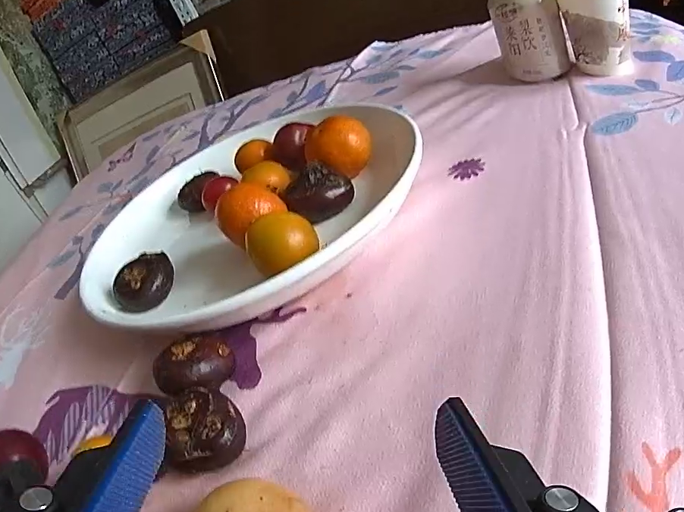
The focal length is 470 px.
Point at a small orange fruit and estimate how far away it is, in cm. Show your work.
Location: (338, 143)
Endpoints: (311, 132), (370, 155)
Size in pixels = √((370 − 311)² + (155 − 132)²) = 63 px
Actual size ≈ 4.2 cm
Depth = focal length × actual size / size in pixels = 470 × 4.2 / 63 = 31.3 cm
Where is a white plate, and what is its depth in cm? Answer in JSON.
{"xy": [212, 273], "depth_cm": 29.6}
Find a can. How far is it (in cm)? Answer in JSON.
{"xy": [524, 10], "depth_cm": 30.3}
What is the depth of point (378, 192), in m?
0.284
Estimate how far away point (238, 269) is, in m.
0.288
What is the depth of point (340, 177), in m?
0.285
